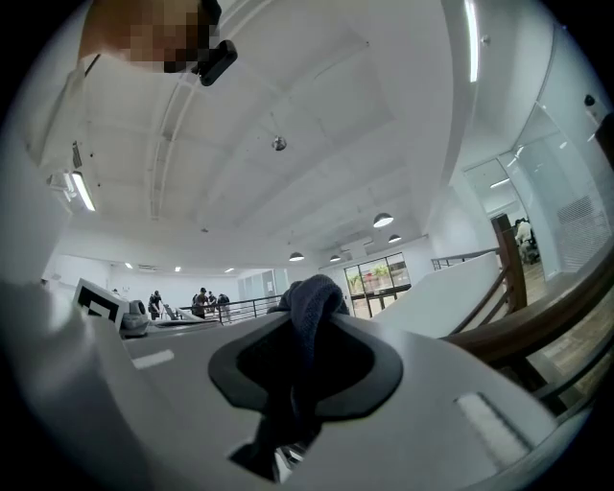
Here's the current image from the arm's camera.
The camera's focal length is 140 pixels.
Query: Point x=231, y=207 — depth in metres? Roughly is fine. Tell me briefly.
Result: It's roughly 3.7 m from the lens.
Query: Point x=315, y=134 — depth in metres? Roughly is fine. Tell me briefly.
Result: It's roughly 2.3 m from the lens.
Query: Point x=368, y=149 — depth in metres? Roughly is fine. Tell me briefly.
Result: It's roughly 2.7 m from the lens.
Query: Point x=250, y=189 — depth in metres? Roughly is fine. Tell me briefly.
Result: It's roughly 3.3 m from the lens.
